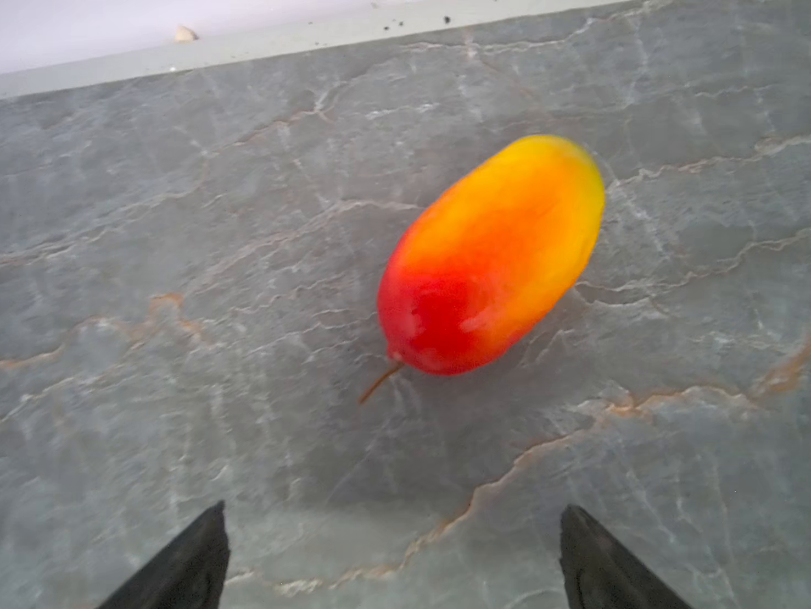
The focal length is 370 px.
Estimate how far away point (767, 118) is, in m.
0.137
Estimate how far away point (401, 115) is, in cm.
15.4
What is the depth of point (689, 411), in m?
0.119
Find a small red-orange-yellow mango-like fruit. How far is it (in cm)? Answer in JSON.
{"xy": [487, 259], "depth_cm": 9.4}
